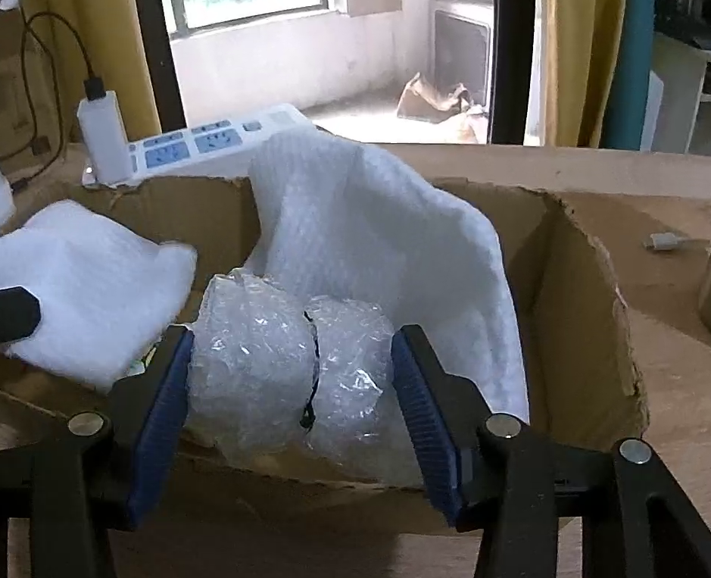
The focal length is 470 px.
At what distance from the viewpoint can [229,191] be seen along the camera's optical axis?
0.204 meters

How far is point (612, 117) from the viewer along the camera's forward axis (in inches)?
32.53

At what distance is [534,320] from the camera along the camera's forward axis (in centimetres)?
21.2

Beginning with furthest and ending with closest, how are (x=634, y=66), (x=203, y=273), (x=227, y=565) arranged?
(x=634, y=66) → (x=203, y=273) → (x=227, y=565)

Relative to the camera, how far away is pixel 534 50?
100.0cm

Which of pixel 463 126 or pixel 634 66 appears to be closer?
pixel 634 66

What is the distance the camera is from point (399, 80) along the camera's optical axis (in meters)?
2.365

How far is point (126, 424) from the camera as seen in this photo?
0.079 m

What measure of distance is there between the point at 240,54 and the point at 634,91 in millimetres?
1766

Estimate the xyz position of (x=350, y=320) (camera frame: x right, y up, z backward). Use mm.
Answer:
(-1, -8, -123)

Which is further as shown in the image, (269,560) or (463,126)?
(463,126)

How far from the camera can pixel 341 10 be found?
199.9cm

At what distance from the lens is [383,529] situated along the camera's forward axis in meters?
0.150

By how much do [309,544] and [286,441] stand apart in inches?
2.61

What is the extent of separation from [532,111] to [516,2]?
1.054 feet

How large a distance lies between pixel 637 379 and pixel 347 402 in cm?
8.2

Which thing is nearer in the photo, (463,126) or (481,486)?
(481,486)

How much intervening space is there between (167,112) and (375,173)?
2.018 ft

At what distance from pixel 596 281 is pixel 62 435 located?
0.527 feet

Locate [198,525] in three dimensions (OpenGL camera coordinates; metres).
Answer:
(-0.056, -0.093, -0.156)

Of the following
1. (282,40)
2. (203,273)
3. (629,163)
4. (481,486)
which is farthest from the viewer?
(282,40)

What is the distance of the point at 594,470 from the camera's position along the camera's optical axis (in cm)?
7.8

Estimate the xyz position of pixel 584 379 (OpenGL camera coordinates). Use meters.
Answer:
(0.080, -0.034, -0.147)
